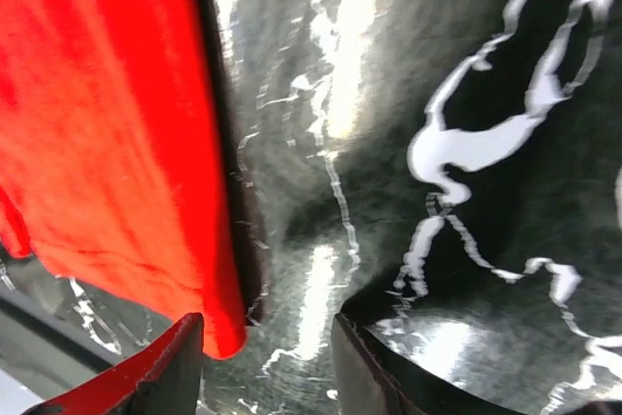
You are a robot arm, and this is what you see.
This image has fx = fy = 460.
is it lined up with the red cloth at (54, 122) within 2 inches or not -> No.
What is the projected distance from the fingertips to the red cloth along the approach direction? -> 2.4 inches.
